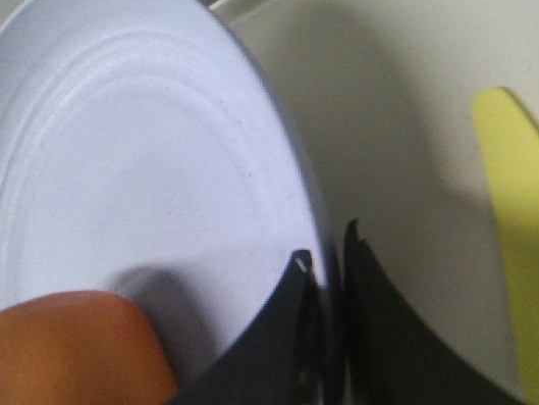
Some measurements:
the plate at (159, 186) horizontal side vs hand	left
the plate at (159, 186) depth value (centimeters)	17.0
